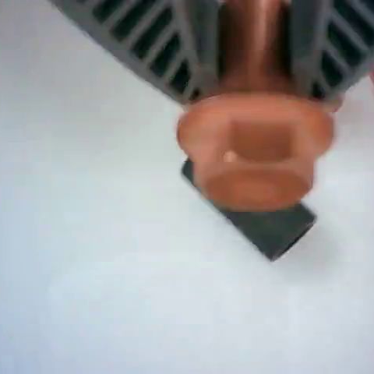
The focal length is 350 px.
(1) Next: depth of point [347, 291] minus depth of point [276, 45].
Solution: 0.156 metres
(2) Work out which of point [131, 136] and the held bolt at [253, 148] is closer to the camera.
Solution: the held bolt at [253, 148]
(3) From where this photo was taken, how far away is point [50, 119]?
Solution: 0.183 metres
(4) What's the depth to point [43, 82]?
Solution: 0.178 metres
(5) Tell me how far it is between point [347, 291] and the held bolt at [253, 148].
Solution: 0.198 metres
(6) Estimate the distance between the camera and point [136, 211].
Solution: 0.202 metres
